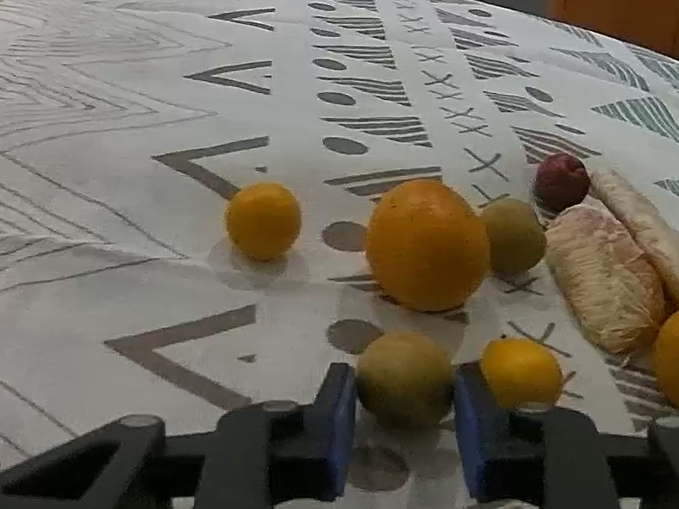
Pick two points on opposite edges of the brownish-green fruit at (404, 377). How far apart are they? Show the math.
Real size: about 2.4 cm
Edges: (404, 332), (404, 429)
Size in pixels = 429 - 332 = 97 px
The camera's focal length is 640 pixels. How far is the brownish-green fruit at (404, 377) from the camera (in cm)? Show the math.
Distance from the camera = focal length * real size / size in pixels = 640 * 2.4 / 97 = 15.8 cm
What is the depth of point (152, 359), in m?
0.167
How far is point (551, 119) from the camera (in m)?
0.345
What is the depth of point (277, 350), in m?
0.185
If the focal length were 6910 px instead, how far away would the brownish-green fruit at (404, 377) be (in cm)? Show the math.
Distance from the camera = focal length * real size / size in pixels = 6910 * 2.4 / 97 = 171.0 cm
